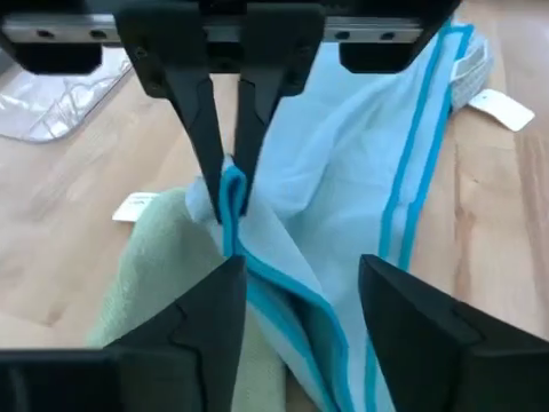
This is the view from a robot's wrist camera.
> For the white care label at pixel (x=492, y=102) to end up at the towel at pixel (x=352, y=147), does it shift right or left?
left
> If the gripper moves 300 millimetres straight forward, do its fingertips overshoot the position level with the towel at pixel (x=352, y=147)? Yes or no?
yes
